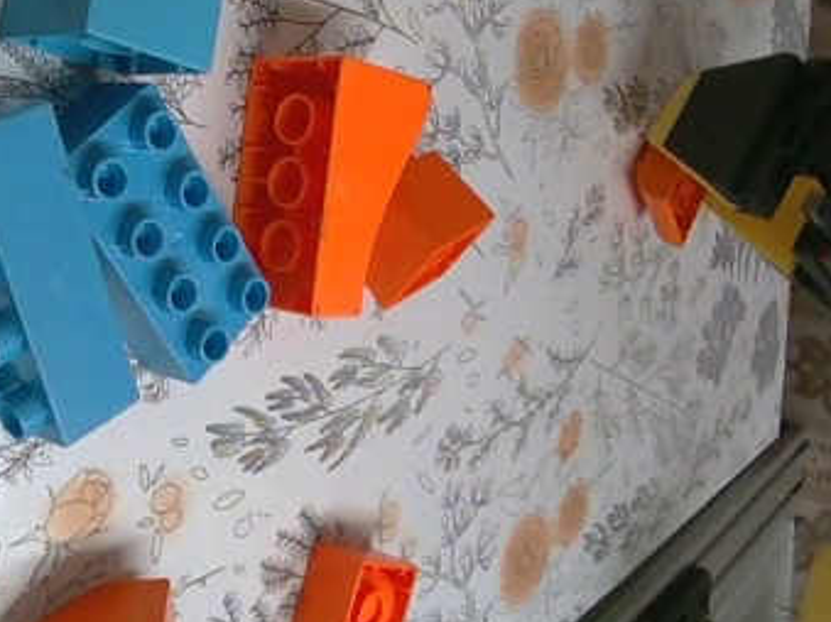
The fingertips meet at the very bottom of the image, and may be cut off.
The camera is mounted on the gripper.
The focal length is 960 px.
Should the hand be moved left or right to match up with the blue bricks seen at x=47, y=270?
Left.
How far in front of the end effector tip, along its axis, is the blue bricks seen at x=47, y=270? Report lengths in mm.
85 millimetres.
